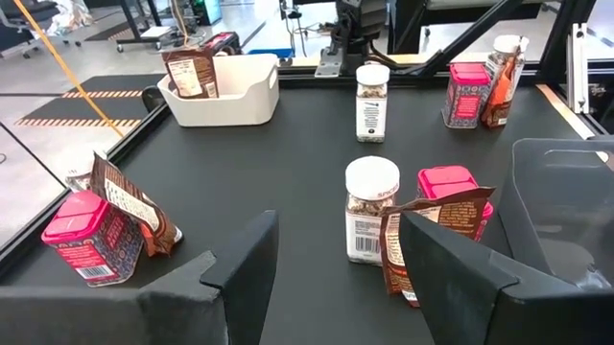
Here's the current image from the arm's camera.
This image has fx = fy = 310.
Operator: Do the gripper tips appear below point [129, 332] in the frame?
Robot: no
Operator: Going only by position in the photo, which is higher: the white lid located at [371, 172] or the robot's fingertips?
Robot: the white lid located at [371, 172]
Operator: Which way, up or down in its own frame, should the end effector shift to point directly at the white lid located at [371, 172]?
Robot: down
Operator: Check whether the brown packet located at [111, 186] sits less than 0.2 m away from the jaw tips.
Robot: no
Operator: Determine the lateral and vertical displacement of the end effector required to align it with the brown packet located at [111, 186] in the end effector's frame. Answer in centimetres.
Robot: 20.5 cm left / 5.8 cm down
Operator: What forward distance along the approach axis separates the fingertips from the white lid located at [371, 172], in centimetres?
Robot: 15.2 cm
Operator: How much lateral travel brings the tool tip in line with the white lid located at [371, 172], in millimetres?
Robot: 42 mm right
